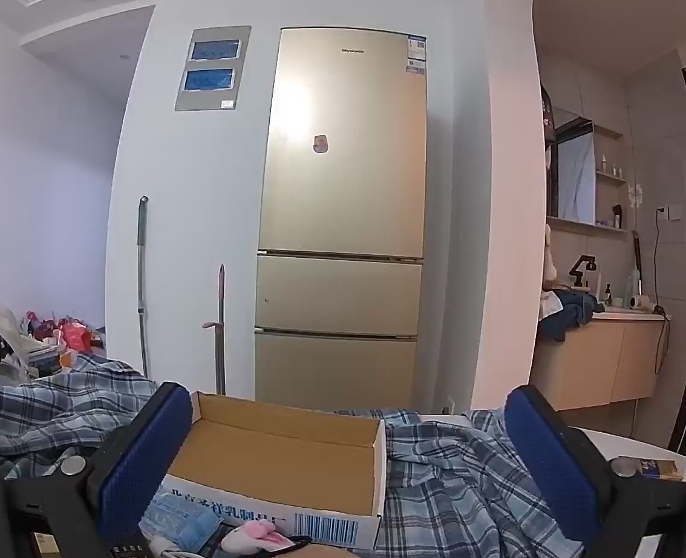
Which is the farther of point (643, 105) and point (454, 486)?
point (643, 105)

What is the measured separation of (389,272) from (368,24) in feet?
4.518

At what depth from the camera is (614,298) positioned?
1650 mm

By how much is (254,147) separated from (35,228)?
2.176 m

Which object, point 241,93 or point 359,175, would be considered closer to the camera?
point 359,175

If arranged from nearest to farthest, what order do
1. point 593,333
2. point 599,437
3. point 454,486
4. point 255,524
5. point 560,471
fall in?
1. point 560,471
2. point 255,524
3. point 454,486
4. point 599,437
5. point 593,333

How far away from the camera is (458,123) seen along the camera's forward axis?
5.157 ft

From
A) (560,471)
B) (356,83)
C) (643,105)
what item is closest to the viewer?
(560,471)

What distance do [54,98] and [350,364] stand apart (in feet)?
10.475

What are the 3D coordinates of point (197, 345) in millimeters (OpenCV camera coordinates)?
(-692, 318, 1656)

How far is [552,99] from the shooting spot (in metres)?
1.604

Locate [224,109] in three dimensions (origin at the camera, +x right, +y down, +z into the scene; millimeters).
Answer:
(-572, -818, 1600)

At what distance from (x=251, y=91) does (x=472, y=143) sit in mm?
1056

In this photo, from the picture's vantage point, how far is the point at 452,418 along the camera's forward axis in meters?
0.514

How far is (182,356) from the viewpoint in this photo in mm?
1657

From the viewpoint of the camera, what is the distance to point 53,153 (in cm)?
229.5

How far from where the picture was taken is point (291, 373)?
115.7 centimetres

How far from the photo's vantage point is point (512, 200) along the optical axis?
4.019ft

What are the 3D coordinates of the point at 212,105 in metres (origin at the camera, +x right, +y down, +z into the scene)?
(-0.640, -0.844, 1.596)

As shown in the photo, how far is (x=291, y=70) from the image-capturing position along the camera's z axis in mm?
1107

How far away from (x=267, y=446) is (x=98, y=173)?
3.538 metres

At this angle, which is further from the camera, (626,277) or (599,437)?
(626,277)

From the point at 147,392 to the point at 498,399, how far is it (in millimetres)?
1213
